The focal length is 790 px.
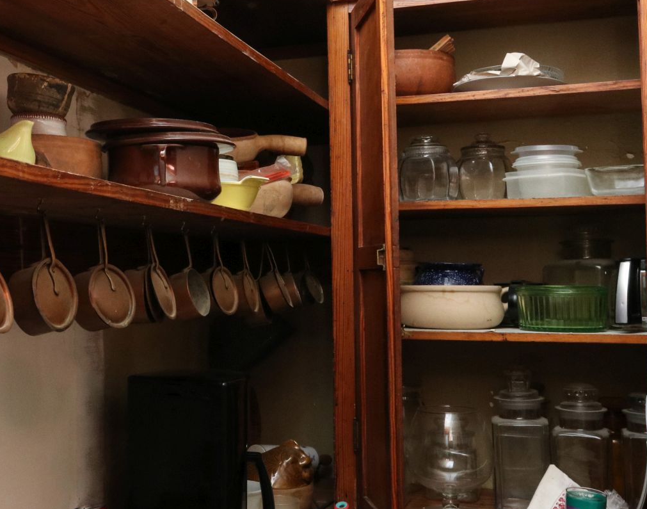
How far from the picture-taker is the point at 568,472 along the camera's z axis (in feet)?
6.85

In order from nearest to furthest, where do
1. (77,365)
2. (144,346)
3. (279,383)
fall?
(77,365) → (144,346) → (279,383)

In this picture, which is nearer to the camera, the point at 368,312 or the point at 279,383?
the point at 368,312

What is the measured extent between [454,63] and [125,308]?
1.36m

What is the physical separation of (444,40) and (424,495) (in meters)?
1.25

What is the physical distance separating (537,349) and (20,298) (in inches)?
61.7

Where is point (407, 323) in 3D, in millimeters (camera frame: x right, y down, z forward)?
(217, 176, 2076)

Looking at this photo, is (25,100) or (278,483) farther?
(278,483)

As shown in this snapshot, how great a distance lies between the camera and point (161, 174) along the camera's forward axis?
4.57 ft

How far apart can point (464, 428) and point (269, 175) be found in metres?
0.85

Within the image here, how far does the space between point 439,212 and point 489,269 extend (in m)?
0.32

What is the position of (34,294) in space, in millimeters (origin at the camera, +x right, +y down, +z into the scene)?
(-428, 60, 1163)

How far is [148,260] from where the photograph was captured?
174 centimetres

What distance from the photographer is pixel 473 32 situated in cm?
235

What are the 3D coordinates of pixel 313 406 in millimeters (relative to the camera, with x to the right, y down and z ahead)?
(-31, 466, 2477)

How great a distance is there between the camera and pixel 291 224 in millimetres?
1838

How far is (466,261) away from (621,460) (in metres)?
0.66

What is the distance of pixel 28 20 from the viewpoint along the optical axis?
52.8 inches

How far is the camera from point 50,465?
1601mm

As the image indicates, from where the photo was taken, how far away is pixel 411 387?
2.32m

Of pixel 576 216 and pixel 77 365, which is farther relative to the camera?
pixel 576 216

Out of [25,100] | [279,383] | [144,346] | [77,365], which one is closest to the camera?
[25,100]

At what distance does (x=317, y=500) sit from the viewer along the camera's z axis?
217cm
